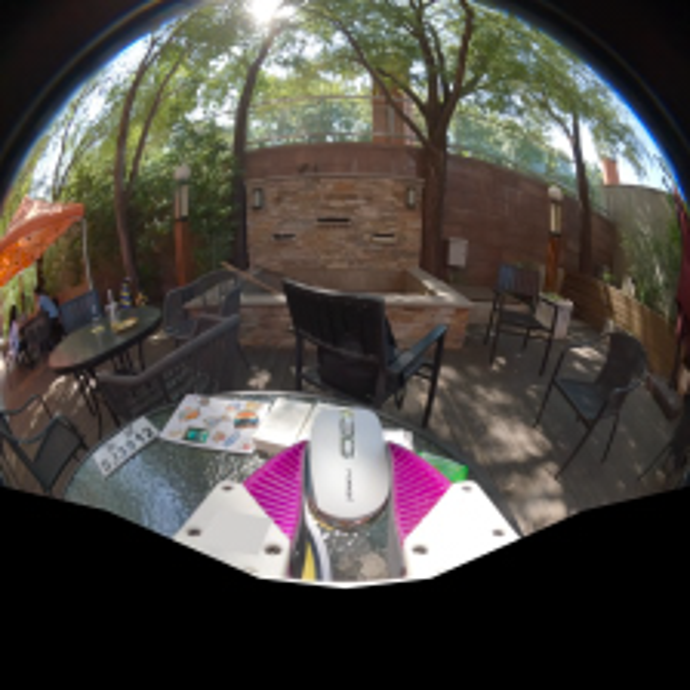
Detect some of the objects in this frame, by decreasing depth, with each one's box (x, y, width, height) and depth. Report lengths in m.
1. black patio chair: [484, 265, 74, 111]; 2.989 m
2. lamp post: [542, 185, 22, 108]; 2.811 m
3. lamp post: [172, 163, 19, 123]; 2.795 m
4. black patio chair: [163, 283, 34, 62]; 1.916 m
5. black patio chair: [283, 280, 164, 148]; 0.939 m
6. black patio chair: [95, 314, 145, 111]; 0.782 m
7. illustrated paper menu: [160, 394, 108, 59]; 0.471 m
8. green packet: [419, 453, 49, 31]; 0.358 m
9. oval patio table: [65, 391, 456, 191]; 0.313 m

